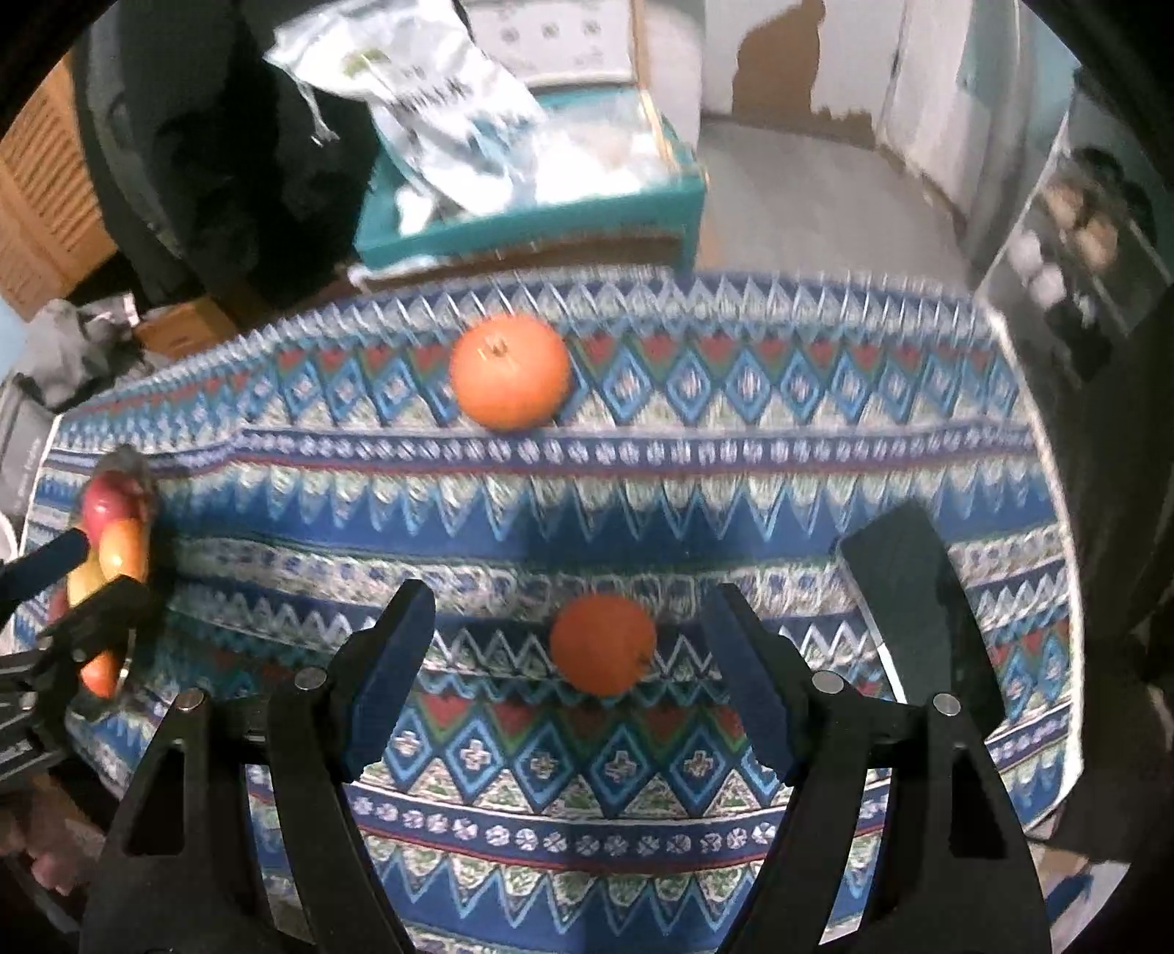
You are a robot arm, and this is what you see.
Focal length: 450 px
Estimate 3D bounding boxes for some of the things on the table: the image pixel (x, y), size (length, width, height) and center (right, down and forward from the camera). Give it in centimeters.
1. orange fruit: [508, 372], [5.9, 5.0, 5.7], [-3.8, -4.7, 23.6] cm

